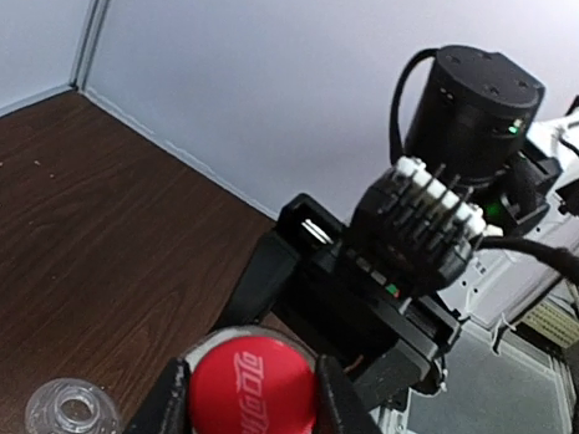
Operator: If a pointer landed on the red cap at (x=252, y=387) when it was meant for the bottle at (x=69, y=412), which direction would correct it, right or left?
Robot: left
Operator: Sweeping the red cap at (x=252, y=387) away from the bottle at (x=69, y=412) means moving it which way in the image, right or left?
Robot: right
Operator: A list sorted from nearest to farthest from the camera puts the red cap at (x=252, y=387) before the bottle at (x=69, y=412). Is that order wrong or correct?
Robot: correct
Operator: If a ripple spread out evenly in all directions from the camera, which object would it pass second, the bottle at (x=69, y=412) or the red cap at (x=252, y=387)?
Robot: the bottle
